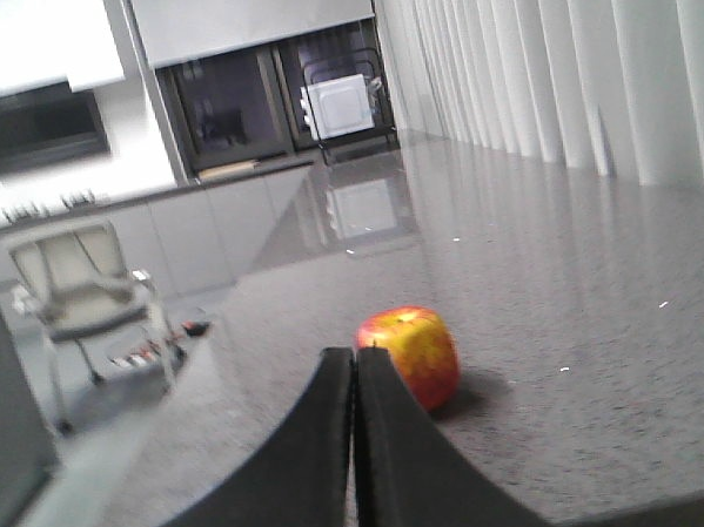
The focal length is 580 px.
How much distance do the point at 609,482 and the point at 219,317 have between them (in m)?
0.560

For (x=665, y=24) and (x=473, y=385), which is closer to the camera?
(x=473, y=385)

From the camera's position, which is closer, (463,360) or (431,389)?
(431,389)

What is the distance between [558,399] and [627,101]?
2.223ft

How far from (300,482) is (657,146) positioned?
37.03 inches

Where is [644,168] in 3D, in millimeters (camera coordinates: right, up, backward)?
(454, 148, -904)

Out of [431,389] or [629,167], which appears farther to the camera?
[629,167]

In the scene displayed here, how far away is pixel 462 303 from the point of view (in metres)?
0.622

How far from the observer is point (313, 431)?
8.9 cm

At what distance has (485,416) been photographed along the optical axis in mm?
409

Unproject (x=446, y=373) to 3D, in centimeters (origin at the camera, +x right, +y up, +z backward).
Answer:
(6.6, -7.8, -41.4)

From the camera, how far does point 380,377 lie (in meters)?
0.109

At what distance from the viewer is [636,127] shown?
0.894m

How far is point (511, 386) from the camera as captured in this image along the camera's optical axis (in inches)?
17.25

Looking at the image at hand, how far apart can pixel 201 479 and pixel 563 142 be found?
1043mm

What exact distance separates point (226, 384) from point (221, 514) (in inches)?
20.49

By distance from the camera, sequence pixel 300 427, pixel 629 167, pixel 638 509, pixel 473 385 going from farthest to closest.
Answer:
pixel 629 167
pixel 473 385
pixel 638 509
pixel 300 427

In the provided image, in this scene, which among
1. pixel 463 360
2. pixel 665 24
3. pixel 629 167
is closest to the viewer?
pixel 463 360

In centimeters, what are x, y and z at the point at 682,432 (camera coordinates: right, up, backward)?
(19.1, -9.8, -34.3)

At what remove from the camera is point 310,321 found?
68.4 centimetres

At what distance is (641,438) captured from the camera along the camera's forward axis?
0.347 meters

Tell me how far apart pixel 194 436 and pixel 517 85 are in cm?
117.5

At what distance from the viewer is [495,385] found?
0.446m
